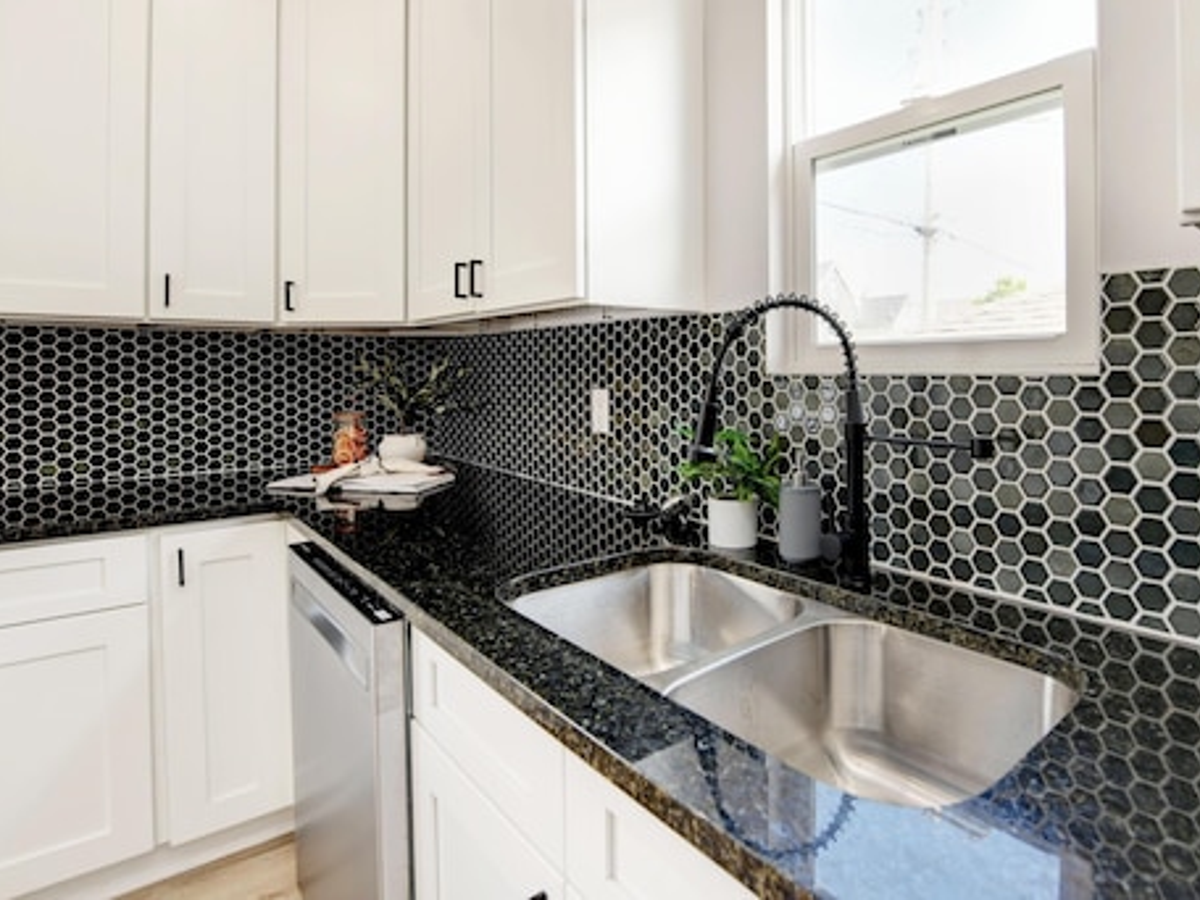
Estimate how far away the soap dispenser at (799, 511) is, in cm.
124.4
